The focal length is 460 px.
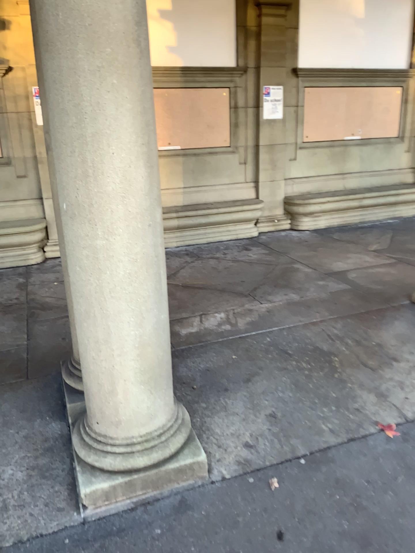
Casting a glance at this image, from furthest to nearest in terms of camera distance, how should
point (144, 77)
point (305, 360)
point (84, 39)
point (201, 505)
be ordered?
point (305, 360)
point (201, 505)
point (144, 77)
point (84, 39)

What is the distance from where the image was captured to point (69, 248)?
181 centimetres

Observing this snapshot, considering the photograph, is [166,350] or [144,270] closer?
[144,270]

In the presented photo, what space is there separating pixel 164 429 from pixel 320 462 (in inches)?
30.4

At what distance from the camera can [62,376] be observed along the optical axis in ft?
8.88

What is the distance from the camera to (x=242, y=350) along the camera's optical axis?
3283 millimetres

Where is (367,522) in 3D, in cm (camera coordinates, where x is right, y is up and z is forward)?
(66, -103, 187)

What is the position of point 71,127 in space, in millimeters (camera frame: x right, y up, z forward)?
(-487, 515, 1647)

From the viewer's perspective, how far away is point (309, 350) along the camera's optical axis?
10.6 feet

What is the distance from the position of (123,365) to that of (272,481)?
0.88 meters

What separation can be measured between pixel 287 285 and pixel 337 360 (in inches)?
58.3

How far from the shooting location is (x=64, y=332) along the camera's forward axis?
3.61 metres

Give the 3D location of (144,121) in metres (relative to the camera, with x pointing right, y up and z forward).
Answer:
(-0.23, 0.56, 1.71)

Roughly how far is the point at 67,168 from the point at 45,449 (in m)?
1.46

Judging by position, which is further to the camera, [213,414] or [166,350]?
[213,414]

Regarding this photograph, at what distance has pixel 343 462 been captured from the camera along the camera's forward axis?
86.5 inches

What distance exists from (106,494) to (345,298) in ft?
9.19

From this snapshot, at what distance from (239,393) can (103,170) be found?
5.44 feet

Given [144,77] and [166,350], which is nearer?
[144,77]

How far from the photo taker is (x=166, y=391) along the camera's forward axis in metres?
2.08

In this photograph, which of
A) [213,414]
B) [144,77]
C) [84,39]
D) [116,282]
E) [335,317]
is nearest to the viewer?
[84,39]

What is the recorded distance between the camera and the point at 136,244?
1.80 m

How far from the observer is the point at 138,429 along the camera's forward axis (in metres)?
2.04
